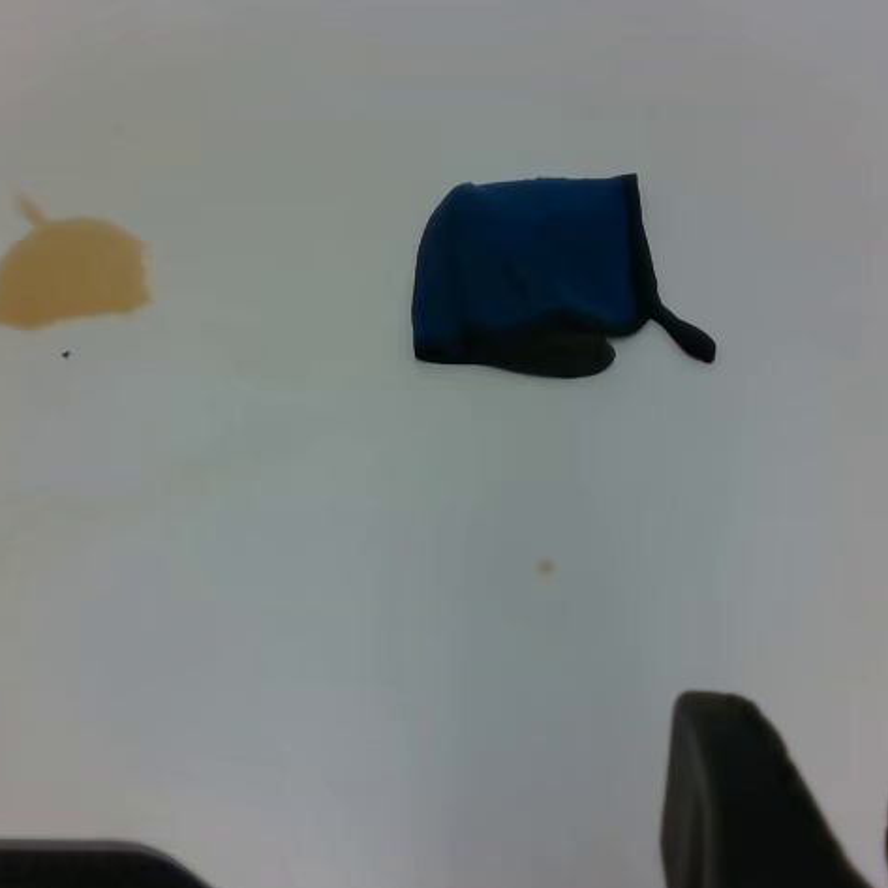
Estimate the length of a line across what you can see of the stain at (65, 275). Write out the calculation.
Physical span ≈ 8.5 cm
Edges: (3, 257), (147, 300)
Span in pixels = √((147 - 3)² + (300 - 257)²) = 150 px
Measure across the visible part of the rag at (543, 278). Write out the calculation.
Physical span ≈ 12.5 cm
Edges: (413, 286), (653, 272)
Span in pixels = √((653 - 413)² + (286 - 272)²) = 240 px
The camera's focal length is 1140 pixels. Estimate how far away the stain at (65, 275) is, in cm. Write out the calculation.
Depth = focal length × physical span / span in pixels = 1140 × 8.5 / 150 = 64.6 cm
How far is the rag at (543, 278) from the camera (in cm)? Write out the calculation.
Depth = focal length × physical span / span in pixels = 1140 × 12.5 / 240 = 59.4 cm
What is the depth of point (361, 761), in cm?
47.2
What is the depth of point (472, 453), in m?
0.549
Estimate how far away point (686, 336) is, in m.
0.581
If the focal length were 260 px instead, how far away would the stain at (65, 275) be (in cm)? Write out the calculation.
Depth = focal length × physical span / span in pixels = 260 × 8.5 / 150 = 14.7 cm
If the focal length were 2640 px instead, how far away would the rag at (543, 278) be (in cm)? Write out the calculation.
Depth = focal length × physical span / span in pixels = 2640 × 12.5 / 240 = 137.5 cm
